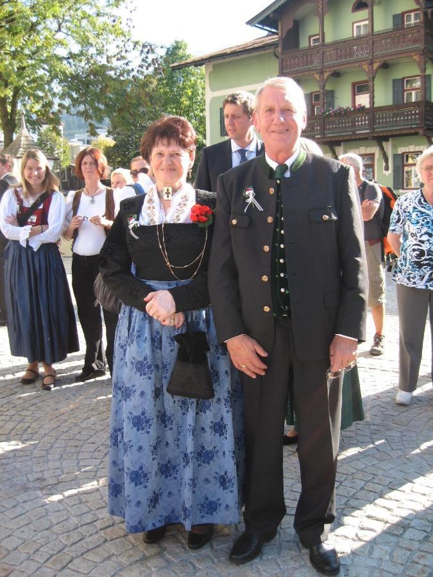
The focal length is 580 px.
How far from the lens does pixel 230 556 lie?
9.52ft

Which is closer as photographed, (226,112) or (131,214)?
(131,214)

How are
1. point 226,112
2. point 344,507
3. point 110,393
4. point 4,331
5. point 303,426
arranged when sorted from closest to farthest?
1. point 303,426
2. point 344,507
3. point 226,112
4. point 110,393
5. point 4,331

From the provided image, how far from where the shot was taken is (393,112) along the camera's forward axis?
23094mm

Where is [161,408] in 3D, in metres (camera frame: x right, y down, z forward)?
(-0.29, 0.64, 3.04)

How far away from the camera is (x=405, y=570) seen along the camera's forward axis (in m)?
2.79

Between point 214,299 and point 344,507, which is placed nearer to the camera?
point 214,299

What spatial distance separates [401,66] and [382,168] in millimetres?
4254

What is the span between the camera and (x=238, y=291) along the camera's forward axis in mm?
2885

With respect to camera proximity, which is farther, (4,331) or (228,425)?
(4,331)

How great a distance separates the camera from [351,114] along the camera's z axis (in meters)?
24.2

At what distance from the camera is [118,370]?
309 centimetres

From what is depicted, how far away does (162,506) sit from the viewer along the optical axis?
3.07 metres

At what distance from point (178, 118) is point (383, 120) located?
73.1 ft

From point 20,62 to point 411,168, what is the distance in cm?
1564

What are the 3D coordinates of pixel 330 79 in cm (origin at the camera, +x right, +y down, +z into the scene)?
(515, -946, 2606)

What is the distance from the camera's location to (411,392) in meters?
5.04

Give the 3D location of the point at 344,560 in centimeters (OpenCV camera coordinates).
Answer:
(64, 136, 288)

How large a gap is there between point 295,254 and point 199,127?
47750 millimetres

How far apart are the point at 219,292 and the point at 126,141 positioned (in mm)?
41338

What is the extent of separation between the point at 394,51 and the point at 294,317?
23.6 meters

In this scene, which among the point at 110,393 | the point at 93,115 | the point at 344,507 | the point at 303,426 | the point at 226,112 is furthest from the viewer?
the point at 93,115

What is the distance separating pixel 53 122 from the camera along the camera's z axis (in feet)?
62.3
